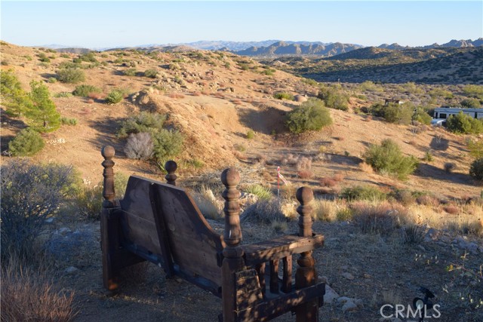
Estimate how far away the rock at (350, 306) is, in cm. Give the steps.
Endpoints: (341, 307), (357, 307)
Physical size ~ 16.5 cm
Size in the image = 357 - 341 = 16 px
Focal length ~ 450 px
Distance from the camera = focal length * physical size / size in the image = 450 * 16.5 / 16 = 464.1 cm
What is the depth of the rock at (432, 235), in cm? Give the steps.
Endpoints: (424, 234), (439, 234)
Physical size ~ 22.0 cm
Size in the image = 439 - 424 = 15 px
Distance from the camera = focal length * physical size / size in the image = 450 * 22.0 / 15 = 660.0 cm
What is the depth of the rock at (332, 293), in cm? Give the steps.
Endpoints: (327, 284), (327, 303)
Physical size ~ 20.8 cm
Size in the image = 303 - 284 = 19 px
Distance from the camera = focal length * physical size / size in the image = 450 * 20.8 / 19 = 492.6 cm
